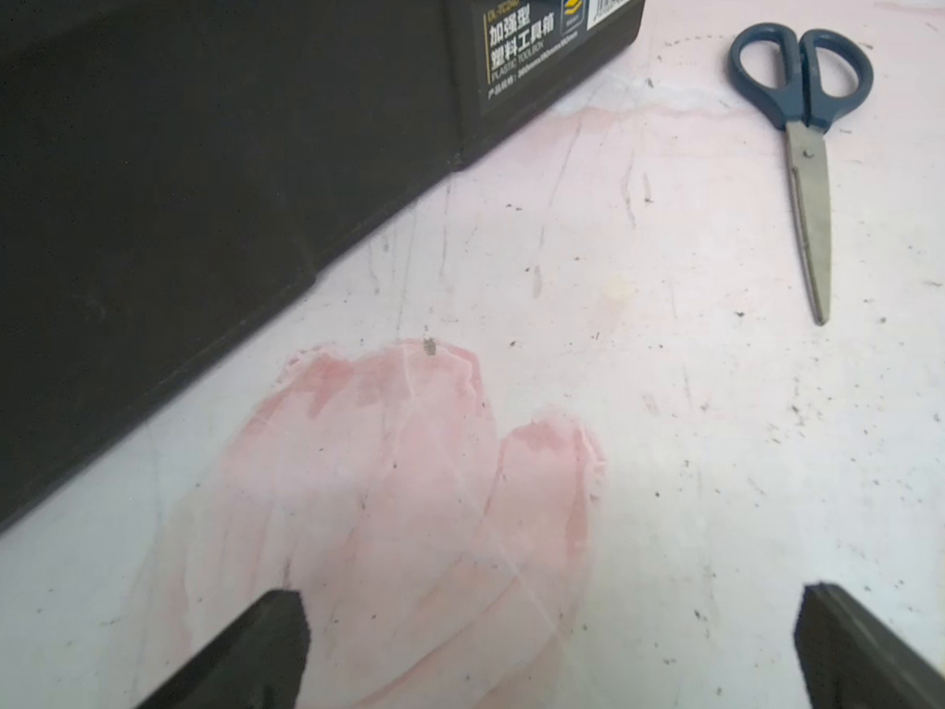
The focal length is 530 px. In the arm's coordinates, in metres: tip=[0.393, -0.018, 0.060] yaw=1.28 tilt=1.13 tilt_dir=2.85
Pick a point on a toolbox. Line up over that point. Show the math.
Toolbox: pixel (131, 186)
Spot straight below the gripper: (551, 656)
Gap right in the picture: about -0.090 m
Gap up in the picture: about 0.072 m
Picture right, in the arm's axes = (cos(yaw), sin(yaw)) = (cos(1.28), sin(1.28)) = (0.287, 0.958)
Picture up, in the arm's axes = (-sin(yaw), cos(yaw)) = (-0.958, 0.287)
Move = gap right * picture right + gap up * picture up = -0.090 * (0.287, 0.958) + 0.072 * (-0.958, 0.287) = (-0.095, -0.066) m
New position = tip + move = (0.393, -0.018) + (-0.095, -0.066) = (0.298, -0.084) m
Distance to move = sqrt((-0.095)^2 + (-0.066)^2) = 0.116 m
Lined up before moving (within 0.02 m)? 0.116 >= 0.02, so no
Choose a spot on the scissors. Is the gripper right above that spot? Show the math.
Scissors: pixel (809, 127)
Spot straight below the gripper: (551, 656)
Gap right in the picture: about 0.117 m
Gap up in the picture: about 0.189 m
Picture right, in the arm's axes = (cos(yaw), sin(yaw)) = (cos(1.28), sin(1.28)) = (0.287, 0.958)
Picture up, in the arm's axes = (-sin(yaw), cos(yaw)) = (-0.958, 0.287)
Move = gap right * picture right + gap up * picture up = 0.117 * (0.287, 0.958) + 0.189 * (-0.958, 0.287) = (-0.147, 0.166) m
New position = tip + move = (0.393, -0.018) + (-0.147, 0.166) = (0.246, 0.148) m
Distance to move = sqrt((-0.147)^2 + 0.166^2) = 0.222 m
Lined up (within 0.02 m)? 0.222 >= 0.02, so no
